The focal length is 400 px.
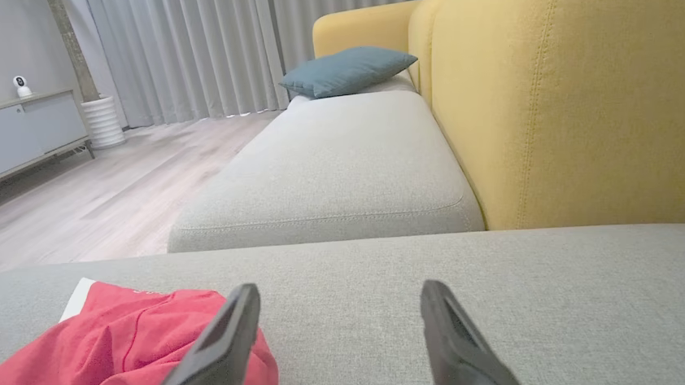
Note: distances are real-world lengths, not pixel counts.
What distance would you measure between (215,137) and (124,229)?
63.55 inches

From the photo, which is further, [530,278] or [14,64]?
[14,64]

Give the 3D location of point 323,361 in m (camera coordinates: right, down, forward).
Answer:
(-0.014, 0.127, 0.284)

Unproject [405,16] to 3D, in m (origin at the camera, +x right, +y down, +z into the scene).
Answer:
(0.393, -1.083, 2.726)

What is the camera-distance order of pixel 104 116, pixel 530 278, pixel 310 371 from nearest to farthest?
1. pixel 310 371
2. pixel 530 278
3. pixel 104 116

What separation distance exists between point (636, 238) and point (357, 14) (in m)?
2.71

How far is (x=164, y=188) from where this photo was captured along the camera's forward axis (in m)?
2.08

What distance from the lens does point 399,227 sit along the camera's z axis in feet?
2.11

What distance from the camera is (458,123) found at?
3.097ft

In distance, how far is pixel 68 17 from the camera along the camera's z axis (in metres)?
3.21

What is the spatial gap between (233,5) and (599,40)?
11.992 feet

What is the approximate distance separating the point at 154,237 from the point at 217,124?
229.7cm

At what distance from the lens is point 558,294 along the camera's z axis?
1.083 feet

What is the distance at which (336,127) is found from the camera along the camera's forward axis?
1.11m

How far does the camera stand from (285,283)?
398mm

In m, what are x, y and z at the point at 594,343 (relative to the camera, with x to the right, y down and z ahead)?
(0.181, 0.107, 0.273)

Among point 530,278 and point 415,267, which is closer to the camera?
point 530,278

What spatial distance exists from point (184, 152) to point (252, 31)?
146.2cm

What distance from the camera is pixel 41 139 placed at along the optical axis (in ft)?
8.41

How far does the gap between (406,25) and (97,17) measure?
2807mm

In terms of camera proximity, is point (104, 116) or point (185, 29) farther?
point (185, 29)

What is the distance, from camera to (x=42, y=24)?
10.354 feet

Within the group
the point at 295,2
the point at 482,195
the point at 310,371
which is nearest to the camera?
the point at 310,371
